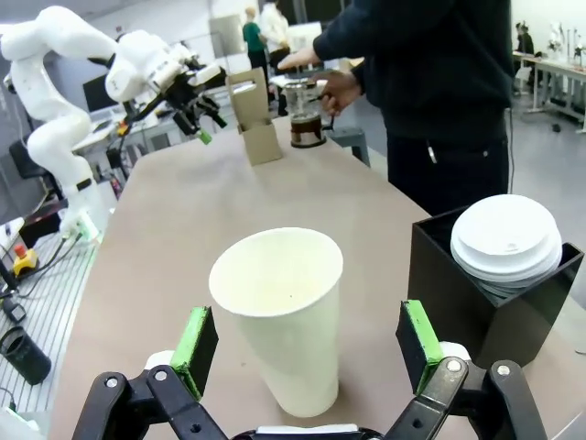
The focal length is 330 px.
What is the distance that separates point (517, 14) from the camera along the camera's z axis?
14.965 feet

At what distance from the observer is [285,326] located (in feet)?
0.613

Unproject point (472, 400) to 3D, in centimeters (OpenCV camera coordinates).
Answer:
(5.5, 5.3, 8.2)

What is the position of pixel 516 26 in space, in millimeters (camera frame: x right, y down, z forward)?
(4162, -3735, 4360)

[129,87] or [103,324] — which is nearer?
[103,324]

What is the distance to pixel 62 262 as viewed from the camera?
0.861m

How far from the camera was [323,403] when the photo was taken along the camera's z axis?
0.267m

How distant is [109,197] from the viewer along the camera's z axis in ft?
7.734

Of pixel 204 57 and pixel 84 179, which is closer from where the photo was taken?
pixel 84 179

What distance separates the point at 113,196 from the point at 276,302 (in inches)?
100.53

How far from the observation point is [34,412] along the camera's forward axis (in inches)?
17.32

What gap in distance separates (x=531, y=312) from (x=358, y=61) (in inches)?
78.48

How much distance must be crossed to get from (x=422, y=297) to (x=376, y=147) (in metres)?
3.103

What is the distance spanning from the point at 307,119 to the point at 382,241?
48.9cm

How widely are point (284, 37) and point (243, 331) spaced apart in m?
4.568

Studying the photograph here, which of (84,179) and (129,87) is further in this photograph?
(84,179)

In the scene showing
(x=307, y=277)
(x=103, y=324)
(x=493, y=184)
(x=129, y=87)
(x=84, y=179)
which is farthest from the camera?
(x=84, y=179)

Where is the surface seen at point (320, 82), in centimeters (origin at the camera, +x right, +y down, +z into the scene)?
(7.0, -37.5, 80.9)

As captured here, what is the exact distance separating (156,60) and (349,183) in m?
0.521

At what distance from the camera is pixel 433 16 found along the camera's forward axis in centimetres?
44.5

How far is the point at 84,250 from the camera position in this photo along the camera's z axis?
2.947ft

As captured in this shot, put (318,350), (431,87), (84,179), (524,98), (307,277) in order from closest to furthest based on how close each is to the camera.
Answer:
(318,350), (307,277), (431,87), (84,179), (524,98)

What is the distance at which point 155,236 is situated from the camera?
1.997 ft
